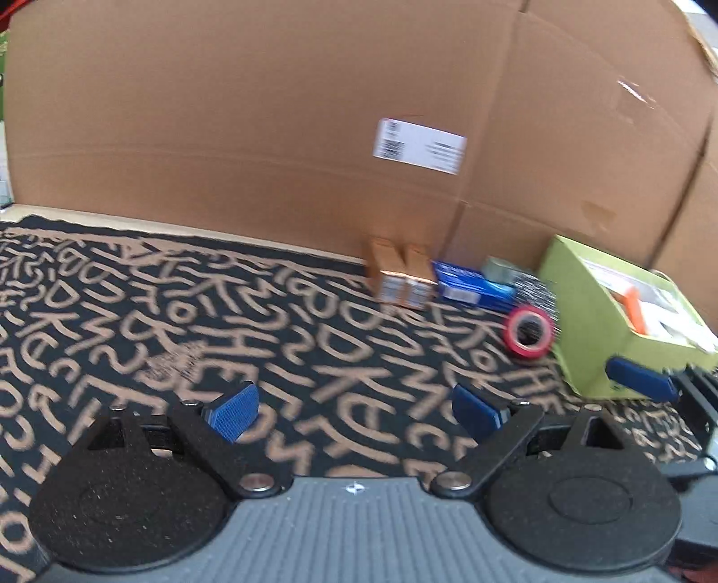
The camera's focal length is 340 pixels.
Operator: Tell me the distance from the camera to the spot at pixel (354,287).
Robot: 31.3cm.
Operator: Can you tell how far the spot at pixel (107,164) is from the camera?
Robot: 28.5cm.
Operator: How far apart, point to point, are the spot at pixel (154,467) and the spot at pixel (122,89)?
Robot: 37.7cm.
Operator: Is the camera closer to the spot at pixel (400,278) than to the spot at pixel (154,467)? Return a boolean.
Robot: False
